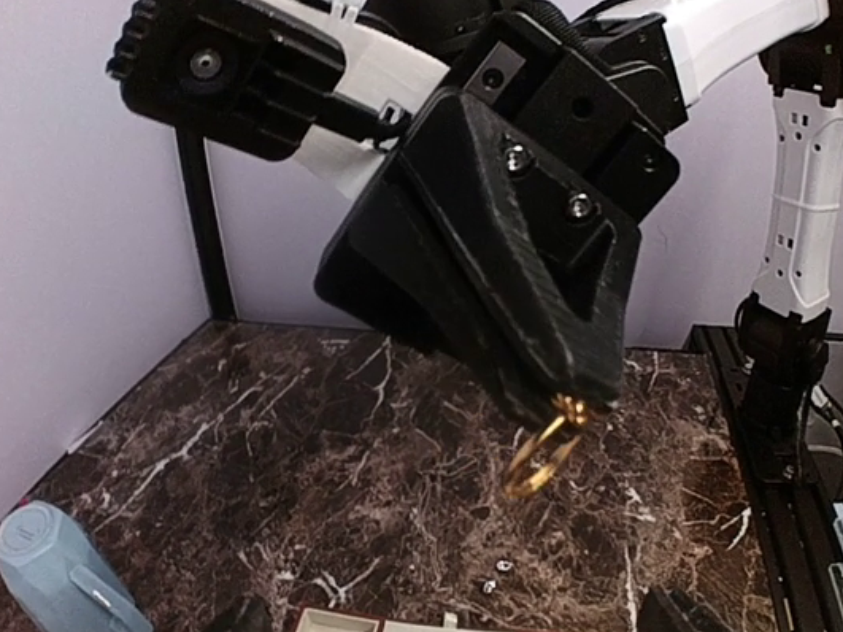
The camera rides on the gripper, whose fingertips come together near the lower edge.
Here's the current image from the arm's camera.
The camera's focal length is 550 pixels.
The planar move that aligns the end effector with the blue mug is 257 mm to the left and 174 mm down.
